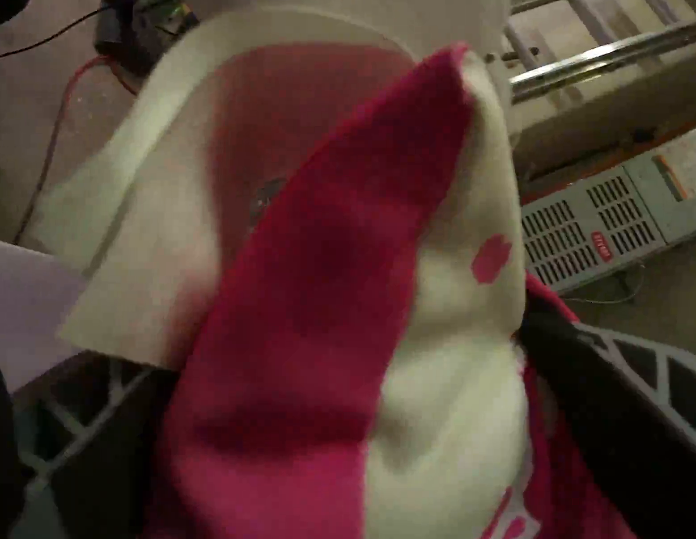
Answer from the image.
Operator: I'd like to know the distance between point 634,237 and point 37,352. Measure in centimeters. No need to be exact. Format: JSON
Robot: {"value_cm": 171}
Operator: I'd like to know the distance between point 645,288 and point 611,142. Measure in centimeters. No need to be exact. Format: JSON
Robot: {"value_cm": 76}
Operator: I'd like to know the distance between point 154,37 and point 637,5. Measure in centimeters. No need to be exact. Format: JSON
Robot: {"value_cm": 199}
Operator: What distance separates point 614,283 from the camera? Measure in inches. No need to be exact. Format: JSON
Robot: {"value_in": 61}
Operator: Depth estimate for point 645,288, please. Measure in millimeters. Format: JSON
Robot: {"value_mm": 1970}
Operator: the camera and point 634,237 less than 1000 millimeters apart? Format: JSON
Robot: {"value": false}
